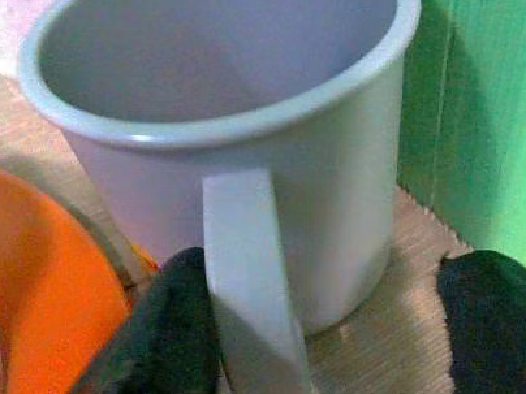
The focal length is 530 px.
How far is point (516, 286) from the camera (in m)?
0.080
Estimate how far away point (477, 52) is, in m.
0.123
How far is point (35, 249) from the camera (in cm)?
17.3
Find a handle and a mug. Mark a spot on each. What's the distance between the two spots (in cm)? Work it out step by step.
Handle: pixel (262, 338), depth ≈ 8.1 cm
Mug: pixel (270, 53), depth ≈ 15.7 cm
Offset across the image ≈ 6.9 cm
Depth offset = 15.7 − 8.1 = 7.6 cm
Total distance = √(offset across the image² + depth offset²) = √(6.9² + 7.6²) = 10.3 cm
